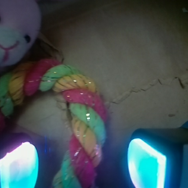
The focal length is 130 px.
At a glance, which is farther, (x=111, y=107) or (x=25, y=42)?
(x=111, y=107)

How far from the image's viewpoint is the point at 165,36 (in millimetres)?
92

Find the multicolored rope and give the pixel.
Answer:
(83, 114)

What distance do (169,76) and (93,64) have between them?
0.050m

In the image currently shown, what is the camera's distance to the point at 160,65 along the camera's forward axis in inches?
3.51

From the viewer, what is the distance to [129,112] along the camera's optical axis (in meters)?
0.085

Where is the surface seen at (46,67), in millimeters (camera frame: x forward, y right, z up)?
(66, -25, 14)

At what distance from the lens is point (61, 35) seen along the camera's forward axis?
0.288ft

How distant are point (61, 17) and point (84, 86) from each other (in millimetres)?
58

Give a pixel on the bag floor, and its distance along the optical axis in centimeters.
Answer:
(142, 58), 8.9 centimeters

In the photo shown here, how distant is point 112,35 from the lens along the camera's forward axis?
91 millimetres

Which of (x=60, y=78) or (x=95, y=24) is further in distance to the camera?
(x=95, y=24)

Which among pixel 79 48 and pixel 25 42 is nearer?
pixel 25 42

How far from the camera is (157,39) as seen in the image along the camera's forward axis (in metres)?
0.091

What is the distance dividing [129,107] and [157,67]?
33 mm

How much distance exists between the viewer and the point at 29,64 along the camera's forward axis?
65mm

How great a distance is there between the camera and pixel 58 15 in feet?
0.291

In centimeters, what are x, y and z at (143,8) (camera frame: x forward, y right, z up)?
(9.4, 3.7, 6.2)

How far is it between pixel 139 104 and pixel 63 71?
5.2 centimetres
